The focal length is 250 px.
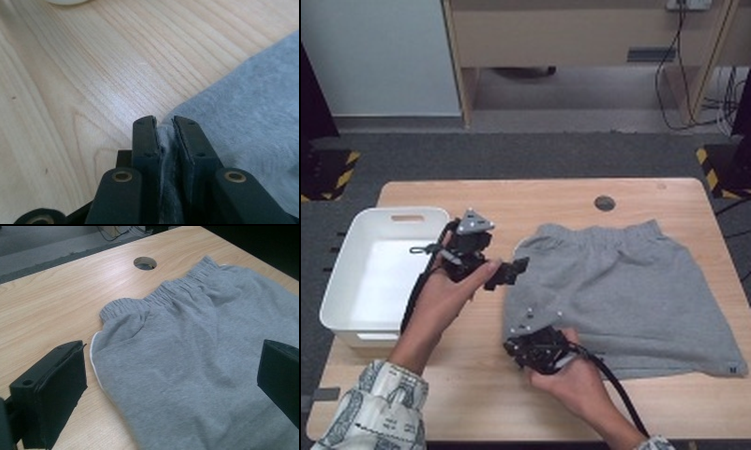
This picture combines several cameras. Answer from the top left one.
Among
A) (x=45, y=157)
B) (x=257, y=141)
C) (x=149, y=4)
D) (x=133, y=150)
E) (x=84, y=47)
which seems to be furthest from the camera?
(x=149, y=4)

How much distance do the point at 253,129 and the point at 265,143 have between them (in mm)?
10

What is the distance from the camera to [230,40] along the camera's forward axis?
0.556 ft

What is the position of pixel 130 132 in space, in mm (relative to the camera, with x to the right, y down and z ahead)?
(-11, 11, 136)

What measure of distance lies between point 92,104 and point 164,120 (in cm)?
4.7

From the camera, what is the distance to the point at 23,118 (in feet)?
0.468

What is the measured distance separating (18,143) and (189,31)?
0.429ft

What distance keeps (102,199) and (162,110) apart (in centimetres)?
8.7

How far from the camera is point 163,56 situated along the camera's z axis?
0.164m

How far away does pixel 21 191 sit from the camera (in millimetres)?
120

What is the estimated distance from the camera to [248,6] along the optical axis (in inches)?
7.37

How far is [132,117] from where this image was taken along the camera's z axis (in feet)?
0.461

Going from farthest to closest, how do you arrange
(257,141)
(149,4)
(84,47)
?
(149,4) → (84,47) → (257,141)

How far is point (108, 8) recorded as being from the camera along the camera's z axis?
19.3cm

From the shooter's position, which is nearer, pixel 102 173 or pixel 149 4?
pixel 102 173

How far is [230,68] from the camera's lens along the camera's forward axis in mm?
157

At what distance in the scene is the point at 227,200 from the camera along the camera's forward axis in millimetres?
61

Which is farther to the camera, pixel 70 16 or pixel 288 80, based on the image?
pixel 70 16

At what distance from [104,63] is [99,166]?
0.232 ft

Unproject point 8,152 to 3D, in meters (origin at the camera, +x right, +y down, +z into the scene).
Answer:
(-0.077, 0.022, 0.132)

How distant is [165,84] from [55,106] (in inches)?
2.65

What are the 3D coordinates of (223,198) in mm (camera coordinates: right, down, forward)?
(19, 22, 63)

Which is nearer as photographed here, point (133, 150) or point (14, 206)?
point (133, 150)
